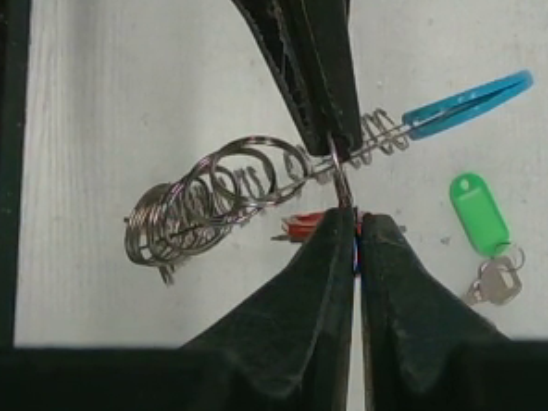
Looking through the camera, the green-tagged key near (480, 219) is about 39.8 centimeters away.
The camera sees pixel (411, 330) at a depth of 8.5 centimeters.
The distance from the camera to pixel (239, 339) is 8.5 centimeters.
